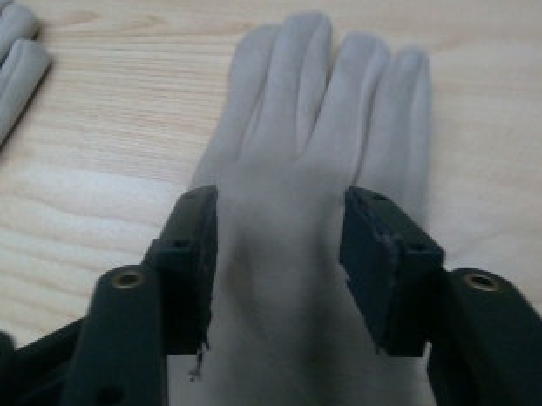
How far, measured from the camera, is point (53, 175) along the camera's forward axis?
14.9 cm

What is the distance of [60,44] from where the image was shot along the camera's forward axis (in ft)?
0.610

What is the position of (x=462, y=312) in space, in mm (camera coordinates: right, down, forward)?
(30, 18, 63)

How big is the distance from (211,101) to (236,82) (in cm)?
1.4

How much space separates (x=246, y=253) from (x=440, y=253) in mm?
54

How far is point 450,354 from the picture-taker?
0.217 ft

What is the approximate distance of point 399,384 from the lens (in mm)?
94

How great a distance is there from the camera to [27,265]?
13.1cm

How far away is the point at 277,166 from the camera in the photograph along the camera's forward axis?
129 millimetres

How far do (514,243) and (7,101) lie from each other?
0.682 feet

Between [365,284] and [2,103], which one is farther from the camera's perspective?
[2,103]

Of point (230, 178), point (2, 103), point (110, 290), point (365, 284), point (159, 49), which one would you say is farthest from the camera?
point (159, 49)

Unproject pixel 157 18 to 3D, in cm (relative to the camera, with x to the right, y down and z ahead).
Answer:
(-5.9, -9.7, 19.3)

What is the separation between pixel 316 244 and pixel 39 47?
162 mm

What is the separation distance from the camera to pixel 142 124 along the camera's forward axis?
0.160 m

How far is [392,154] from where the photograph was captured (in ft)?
0.432

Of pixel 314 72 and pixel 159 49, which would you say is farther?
pixel 159 49

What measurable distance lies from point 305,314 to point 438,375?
3.6 centimetres

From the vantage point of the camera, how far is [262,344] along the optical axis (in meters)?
0.097

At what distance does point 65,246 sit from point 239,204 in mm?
69

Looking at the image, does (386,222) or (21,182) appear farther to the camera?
(21,182)

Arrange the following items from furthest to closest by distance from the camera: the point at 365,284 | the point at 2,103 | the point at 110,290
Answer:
the point at 2,103, the point at 365,284, the point at 110,290

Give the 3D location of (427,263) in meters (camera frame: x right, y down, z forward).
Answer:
(0.029, 0.011, 0.073)
